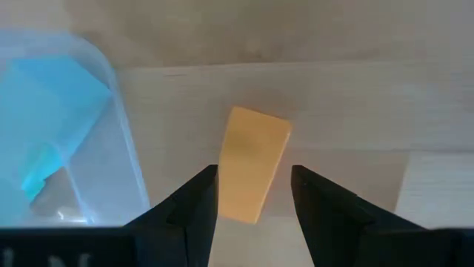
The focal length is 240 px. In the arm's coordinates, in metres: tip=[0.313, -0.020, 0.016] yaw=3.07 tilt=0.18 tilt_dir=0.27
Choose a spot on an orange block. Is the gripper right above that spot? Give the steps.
Orange block: at (254, 162)
Spot straight below the gripper: (260, 161)
Error right in the picture: about -0.003 m
Error up in the picture: about -0.001 m
Picture right, in the arm's axes = (cos(yaw), sin(yaw)) = (cos(3.07), sin(3.07)) = (-0.997, 0.072)
Picture up, in the arm's axes = (-sin(yaw), cos(yaw)) = (-0.072, -0.997)
Move = error right * picture right + error up * picture up = -0.003 * (-0.997, 0.072) + (-0.001) * (-0.072, -0.997) = (0.003, 0.001) m
Goal = tip + move = (0.313, -0.020) + (0.003, 0.001) = (0.316, -0.019) m
Distance to move = sqrt(0.003^2 + 0.001^2) = 0.003 m
Lined up (within 0.02 m)? 0.003 < 0.02, so yes
